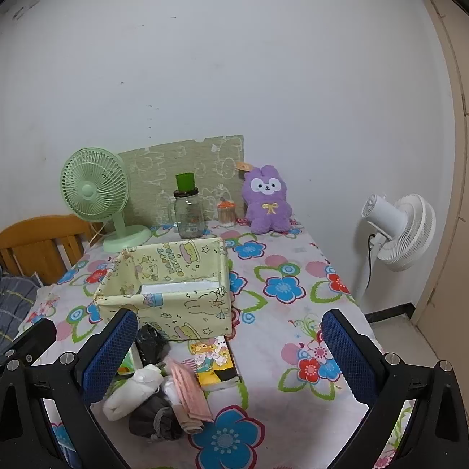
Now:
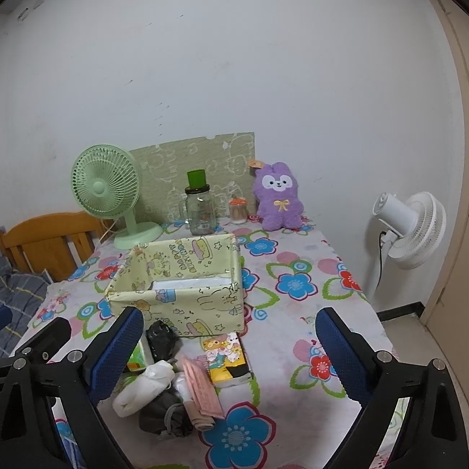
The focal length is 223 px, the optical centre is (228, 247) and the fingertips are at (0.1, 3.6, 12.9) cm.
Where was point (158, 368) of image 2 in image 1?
[147, 372]
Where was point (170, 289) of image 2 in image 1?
[158, 293]
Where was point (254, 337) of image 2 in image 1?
[242, 341]
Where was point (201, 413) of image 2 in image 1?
[190, 417]
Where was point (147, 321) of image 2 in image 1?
[138, 323]
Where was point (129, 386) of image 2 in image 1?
[118, 390]
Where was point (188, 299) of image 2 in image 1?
[175, 303]
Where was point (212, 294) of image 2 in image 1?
[199, 298]
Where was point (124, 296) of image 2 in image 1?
[112, 300]
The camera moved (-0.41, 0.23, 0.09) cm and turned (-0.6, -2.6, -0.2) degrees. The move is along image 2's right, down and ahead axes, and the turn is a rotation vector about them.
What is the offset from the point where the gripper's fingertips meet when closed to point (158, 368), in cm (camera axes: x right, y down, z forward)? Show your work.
In image 1: (147, 372)
Lens distortion: too large to triangulate
Depth ≈ 21.5 cm
Right of the camera ≈ -7.9 cm
Down from the camera ≈ 13.6 cm
From the fingertips = (right, down, depth) - fingertips = (-7.9, 13.6, 21.5) - (0.1, 3.6, 12.9) = (-8.0, 10.0, 8.6) cm
Would closing now pinch that exact spot? no
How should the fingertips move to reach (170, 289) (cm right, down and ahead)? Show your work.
In image 1: (158, 293)
Lens distortion: small
With the camera's turn undone = (158, 293) rotated by (0.6, 2.6, 0.2) degrees = (169, 290)
Shift in x = 169 - 170 = -1 px, too small to triangulate
Depth ≈ 27.8 cm
Right of the camera ≈ -7.5 cm
Down from the camera ≈ 5.5 cm
From the fingertips = (right, down, depth) - fingertips = (-7.5, 5.5, 27.8) - (0.1, 3.6, 12.9) = (-7.6, 1.9, 14.9) cm
Would closing now pinch that exact spot? no
